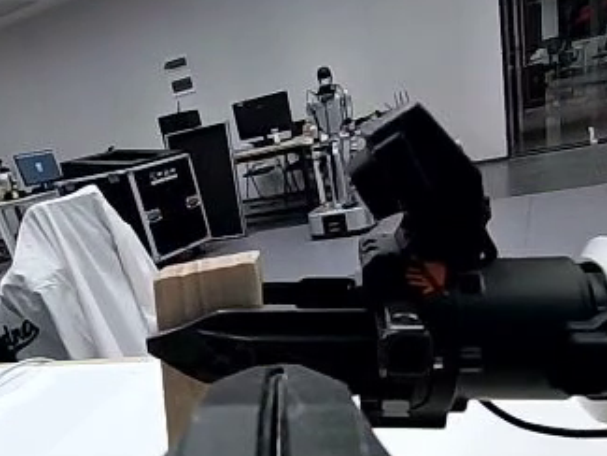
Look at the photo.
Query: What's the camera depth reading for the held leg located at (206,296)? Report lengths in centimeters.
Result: Approximately 20.0 cm.
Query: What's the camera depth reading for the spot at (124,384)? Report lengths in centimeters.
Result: Approximately 72.0 cm.
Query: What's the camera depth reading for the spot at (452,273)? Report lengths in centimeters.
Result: Approximately 19.6 cm.
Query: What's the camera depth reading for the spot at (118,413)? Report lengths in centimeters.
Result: Approximately 63.4 cm.
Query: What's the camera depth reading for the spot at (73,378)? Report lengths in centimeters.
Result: Approximately 78.0 cm.
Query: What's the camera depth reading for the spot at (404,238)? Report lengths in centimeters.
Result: Approximately 19.9 cm.
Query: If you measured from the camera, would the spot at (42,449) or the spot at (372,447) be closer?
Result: The spot at (372,447).
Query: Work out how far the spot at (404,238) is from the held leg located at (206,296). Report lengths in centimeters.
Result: Approximately 7.2 cm.
